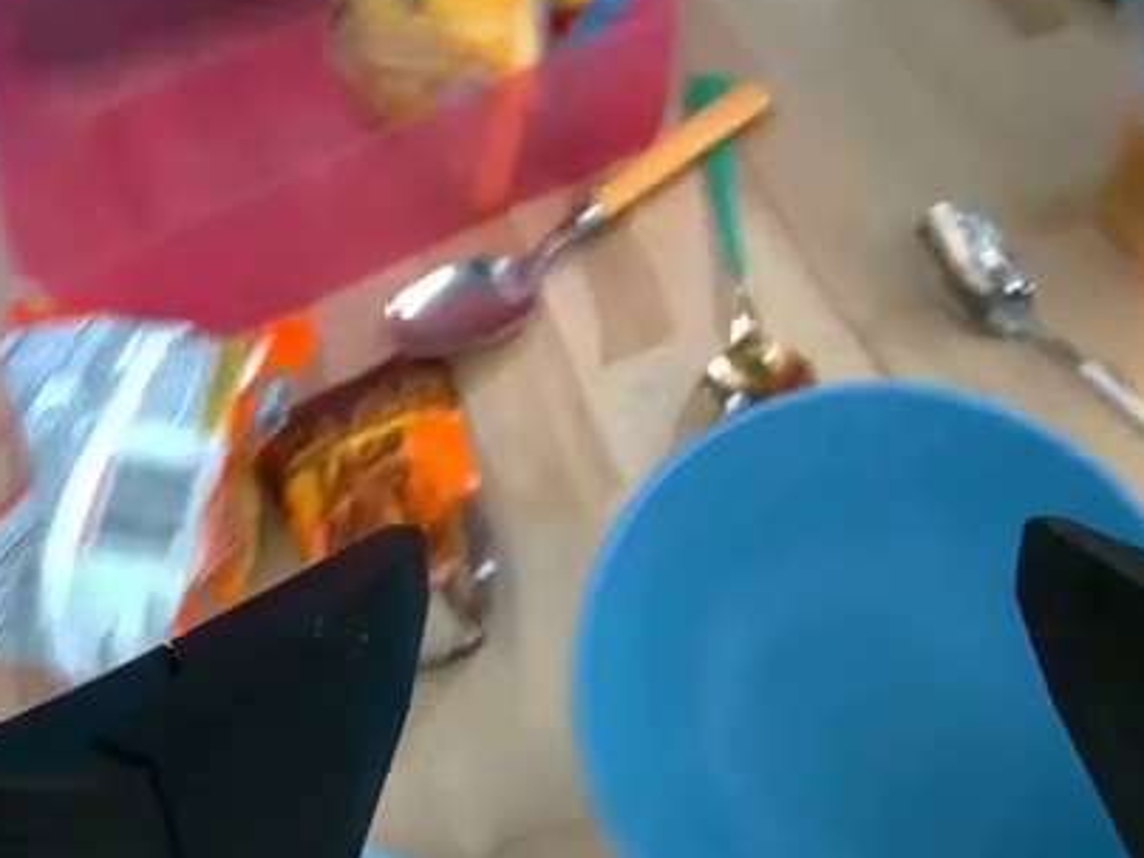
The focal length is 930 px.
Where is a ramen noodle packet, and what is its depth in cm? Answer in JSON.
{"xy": [106, 562], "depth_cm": 26.4}
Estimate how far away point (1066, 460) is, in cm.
23.5
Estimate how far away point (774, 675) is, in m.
0.273
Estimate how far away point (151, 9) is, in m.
0.421
